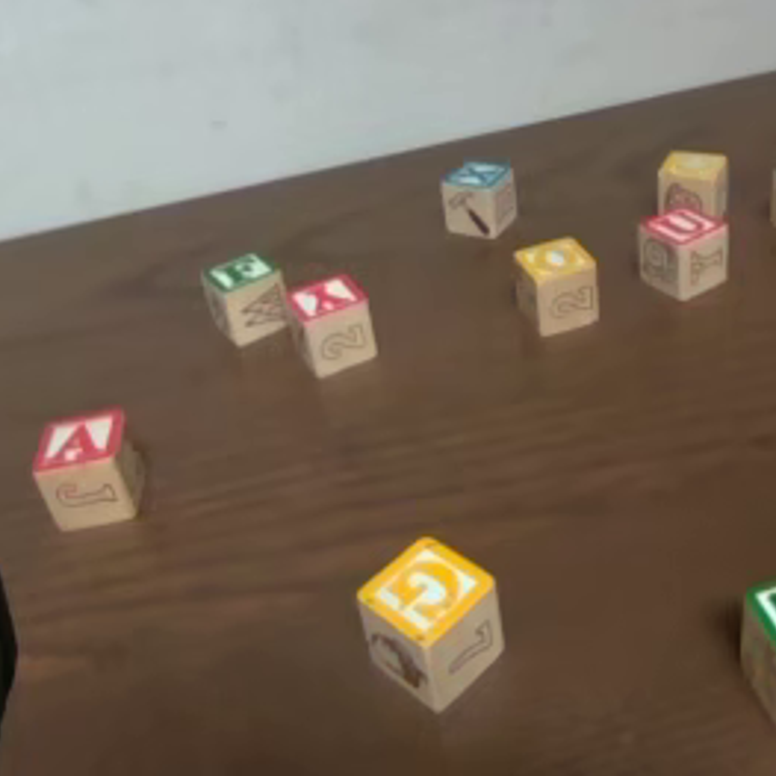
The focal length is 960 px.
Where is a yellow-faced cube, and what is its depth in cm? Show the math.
Location: (559, 290)
Edge pixels: (548, 242), (566, 331)
Span in the image = √((566 − 548)² + (331 − 242)²) = 91 px
Physical span ≈ 4.1 cm
Depth = focal length × physical span ÷ span in the image = 960 × 4.1 ÷ 91 = 43.3 cm
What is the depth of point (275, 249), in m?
0.537
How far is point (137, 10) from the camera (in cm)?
55.4
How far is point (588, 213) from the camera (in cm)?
53.1
